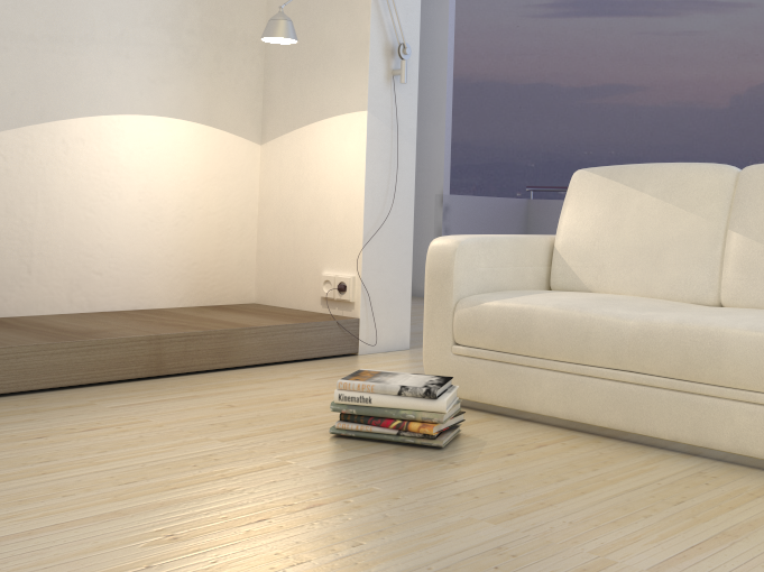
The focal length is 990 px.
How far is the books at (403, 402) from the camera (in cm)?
288.6
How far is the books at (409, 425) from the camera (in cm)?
287.4
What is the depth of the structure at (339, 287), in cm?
449.7
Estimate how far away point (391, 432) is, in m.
2.875
